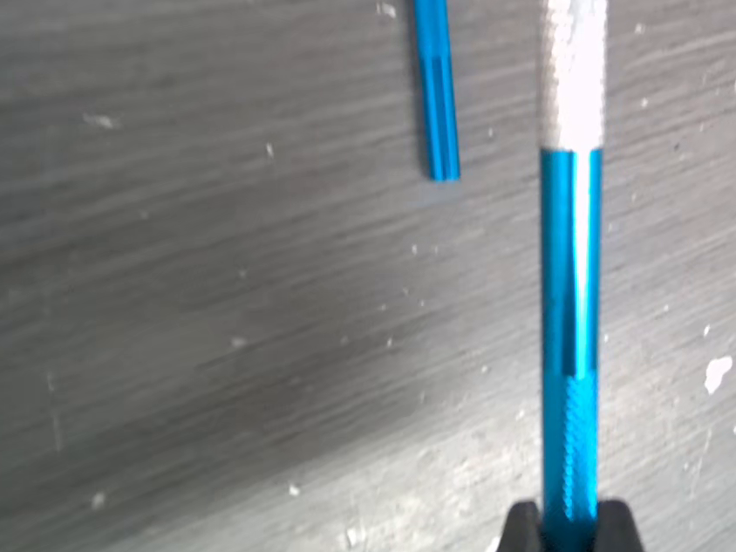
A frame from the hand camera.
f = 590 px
What depth would a depth sensor at the camera report for the spot at 296,265? -> about 14.2 cm
Looking at this photo, what's the depth of the spot at 689,483? -> about 15.8 cm
Is the camera more than 30 cm away from the spot at 296,52? -> no
Report the depth value at the spot at 693,40. -> about 14.5 cm
the spot at 568,501 further than 4.6 cm from cam -> yes
Distance of the spot at 228,378 from the lens? -> about 14.3 cm
Straight-line distance, the spot at 693,40 to the spot at 228,378? -> about 14.4 cm
